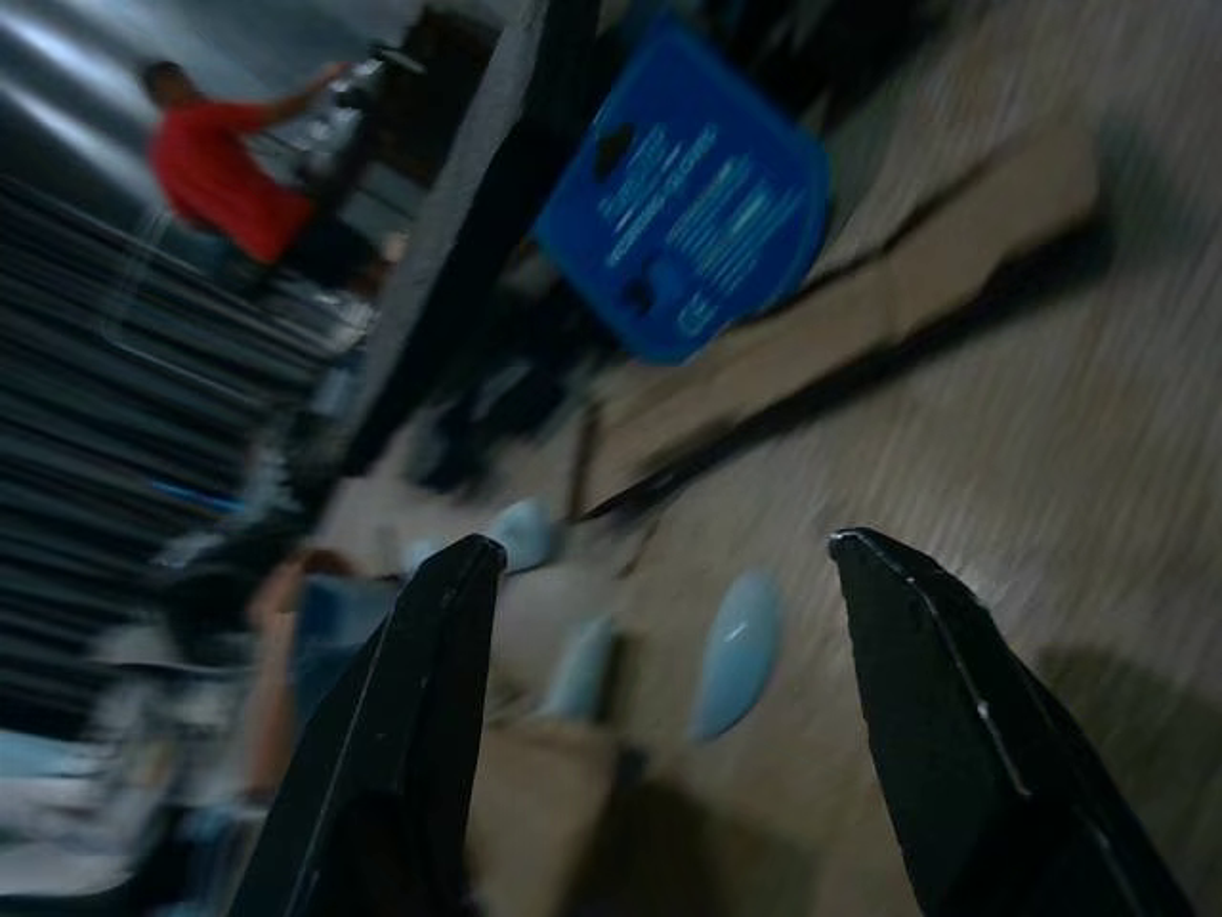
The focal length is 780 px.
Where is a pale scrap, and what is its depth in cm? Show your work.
Position in the image: (736, 652)
Edge pixels: (725, 731), (757, 572)
Size in the image = √((757 − 725)² + (731 − 572)²) = 162 px
Actual size ≈ 3.3 cm
Distance from the camera = focal length × actual size ÷ size in the image = 780 × 3.3 ÷ 162 = 15.9 cm
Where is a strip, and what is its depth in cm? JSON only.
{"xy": [898, 295], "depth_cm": 15.1}
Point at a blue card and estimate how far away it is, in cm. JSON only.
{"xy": [688, 191], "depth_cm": 20.3}
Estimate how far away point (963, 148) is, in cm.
15.5
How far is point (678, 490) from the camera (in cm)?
19.6
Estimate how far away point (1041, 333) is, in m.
0.130
